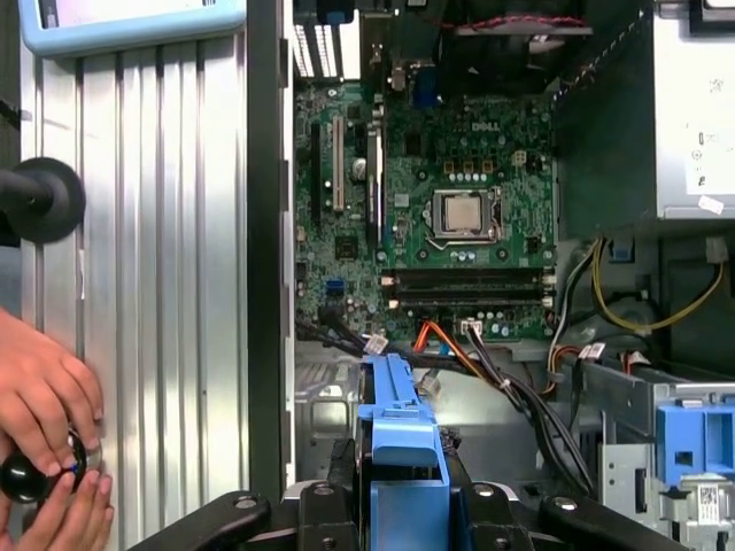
* **sensor-to-small black knob at x=22, y=473 distance:** 389 millimetres.
* **depth at the surface at x=430, y=111:** 428 millimetres.
* **the surface at x=423, y=191 camera distance:** 427 millimetres.
* **line length the small black knob at x=22, y=473 to the surface at x=484, y=164:** 492 millimetres.
* **the surface at x=198, y=266 camera distance:** 443 millimetres.
* **the surface at x=188, y=164 distance to camera:** 444 millimetres.
